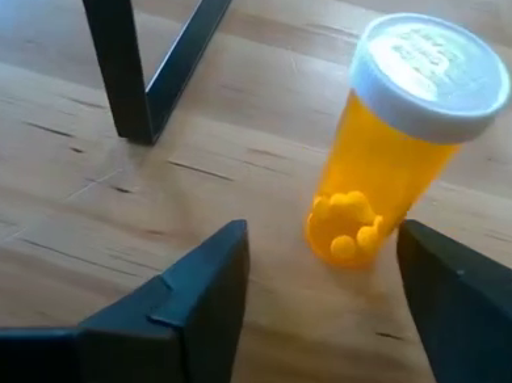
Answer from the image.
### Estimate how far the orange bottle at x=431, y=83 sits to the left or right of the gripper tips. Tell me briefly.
Around 1.2 centimetres to the right.

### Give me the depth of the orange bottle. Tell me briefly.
Depth: 6.6 centimetres.

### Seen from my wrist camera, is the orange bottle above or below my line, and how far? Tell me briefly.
You need 4.4 centimetres up.

